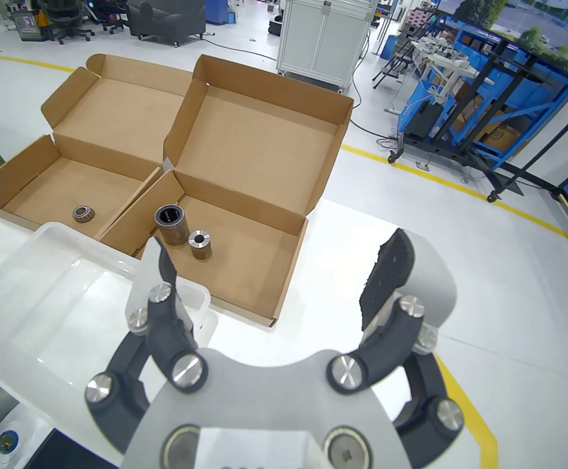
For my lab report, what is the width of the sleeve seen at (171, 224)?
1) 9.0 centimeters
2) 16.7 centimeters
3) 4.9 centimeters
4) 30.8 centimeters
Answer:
3)
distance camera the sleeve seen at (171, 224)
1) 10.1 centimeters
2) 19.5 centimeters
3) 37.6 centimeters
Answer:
3)
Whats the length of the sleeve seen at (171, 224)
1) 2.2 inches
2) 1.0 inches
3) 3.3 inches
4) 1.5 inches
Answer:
3)
